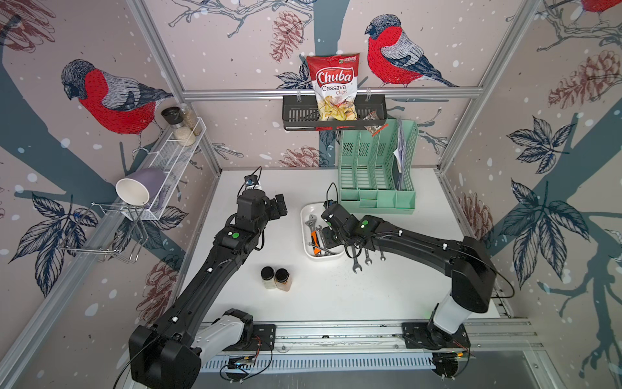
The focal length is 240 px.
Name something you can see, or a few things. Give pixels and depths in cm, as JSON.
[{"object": "purple white paper cup", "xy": [136, 189], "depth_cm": 62.0}, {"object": "red Chuba chips bag", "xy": [334, 77], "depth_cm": 81.9}, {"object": "clear glass jar", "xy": [190, 118], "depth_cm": 86.4}, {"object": "black lid white jar", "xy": [174, 115], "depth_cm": 79.2}, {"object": "black wire hanging basket", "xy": [299, 112], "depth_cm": 96.5}, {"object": "green plastic file organizer", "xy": [378, 166], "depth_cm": 123.3}]
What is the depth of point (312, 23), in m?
0.800
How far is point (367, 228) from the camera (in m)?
0.592
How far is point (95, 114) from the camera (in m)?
0.621
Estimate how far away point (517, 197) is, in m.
0.809
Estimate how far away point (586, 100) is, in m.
0.596
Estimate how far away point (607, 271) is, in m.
0.563
